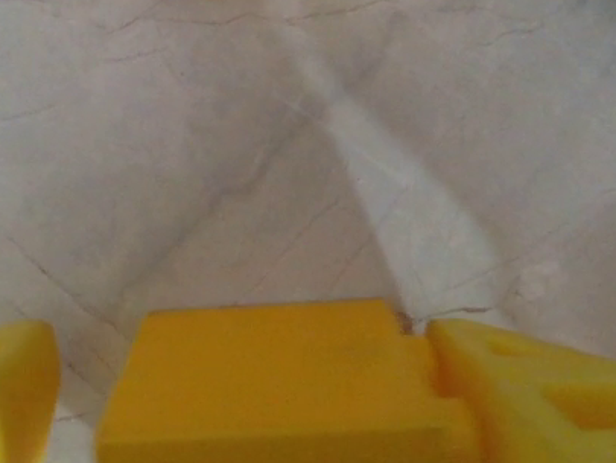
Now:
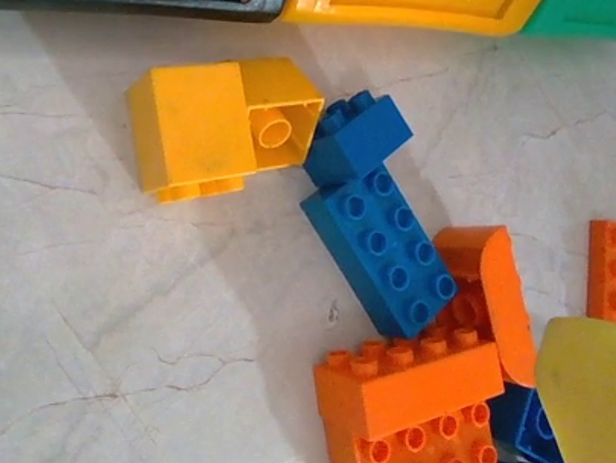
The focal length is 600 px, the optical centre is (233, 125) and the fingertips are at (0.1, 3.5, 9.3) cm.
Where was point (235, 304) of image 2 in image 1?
[425, 191]
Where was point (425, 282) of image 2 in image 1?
out of view
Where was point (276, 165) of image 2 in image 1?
out of view
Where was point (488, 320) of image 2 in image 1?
out of view
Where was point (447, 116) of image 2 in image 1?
out of view
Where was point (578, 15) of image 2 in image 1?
out of view
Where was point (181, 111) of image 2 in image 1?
out of view
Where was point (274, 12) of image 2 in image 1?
out of view
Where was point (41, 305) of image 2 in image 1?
out of view
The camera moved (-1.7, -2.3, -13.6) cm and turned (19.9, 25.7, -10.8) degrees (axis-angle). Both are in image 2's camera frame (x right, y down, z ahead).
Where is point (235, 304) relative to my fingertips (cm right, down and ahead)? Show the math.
Same point in image 1: (425, 191)
Lens distortion: small
Corrected for the turn = (425, 191) rotated by (-19.9, -25.7, 10.8) degrees = (115, 428)
Parallax in y = 428 − 304 = 124 px
Pixels from centre = 428 − 125 = 303 px
Depth = (focal length × move down − pixels from centre × move ahead) ÷ parallax = (600 × (-2.3) − 303 × (-13.6)) ÷ 124 = (-1380 − (-4120.8)) ÷ 124 = 2740.8 ÷ 124 = 22.1 cm
Right of the camera = (x − centre x) × depth ÷ focal length = (235 − 233) × 22.1 ÷ 600 = 0.1 cm
Down from the camera = (y − centre y) × depth ÷ focal length = (304 − 125) × 22.1 ÷ 600 = 6.6 cm
Offset = (right, down, depth) − fingertips = (0.1, 6.6, 22.1) − (0.1, 3.5, 9.3) = (0.0, 3.1, 12.8) cm
Between the fingers? no
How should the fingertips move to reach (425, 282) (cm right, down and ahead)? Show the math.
Same point in image 1: out of view, so can't triangulate
Depth by eye ≈ 23.2 cm
Right of the camera = (x − centre x) × depth ÷ focal length = (425 − 233) × 23.2 ÷ 600 = 7.4 cm
Down from the camera = (y − centre y) × depth ÷ focal length = (282 − 125) × 23.2 ÷ 600 = 6.1 cm
Offset = (right, down, depth) − fingertips = (7.4, 6.1, 23.2) − (0.1, 3.5, 9.3) = (7.3, 2.6, 13.9) cm
Between the fingers? no
